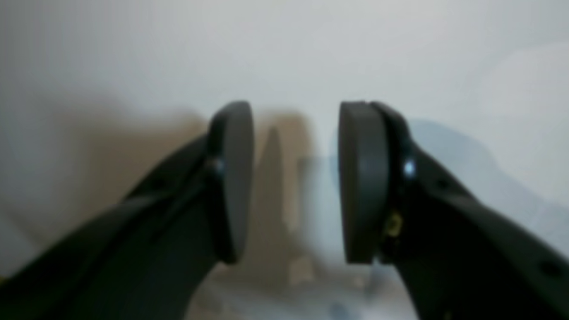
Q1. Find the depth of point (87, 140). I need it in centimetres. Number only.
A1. 24.5

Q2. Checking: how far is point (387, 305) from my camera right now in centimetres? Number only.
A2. 17.5

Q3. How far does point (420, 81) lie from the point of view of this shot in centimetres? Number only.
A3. 14.2

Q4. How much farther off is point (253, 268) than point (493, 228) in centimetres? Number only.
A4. 14.6

